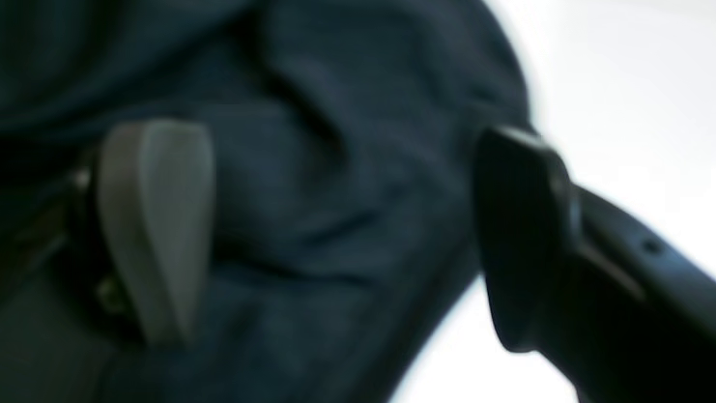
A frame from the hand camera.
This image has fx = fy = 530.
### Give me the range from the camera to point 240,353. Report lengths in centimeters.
14.7 cm

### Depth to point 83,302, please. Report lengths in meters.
0.078 m

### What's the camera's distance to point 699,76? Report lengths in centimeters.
28.4 cm

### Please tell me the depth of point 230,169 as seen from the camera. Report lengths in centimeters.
15.4 cm

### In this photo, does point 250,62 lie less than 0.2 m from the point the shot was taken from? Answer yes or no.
yes

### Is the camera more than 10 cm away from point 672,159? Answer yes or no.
yes

